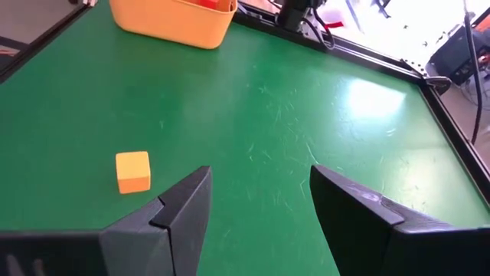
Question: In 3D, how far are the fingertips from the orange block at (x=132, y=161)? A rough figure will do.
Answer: ~176 mm

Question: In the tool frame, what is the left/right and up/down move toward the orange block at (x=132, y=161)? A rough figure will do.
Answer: left by 119 mm, down by 50 mm

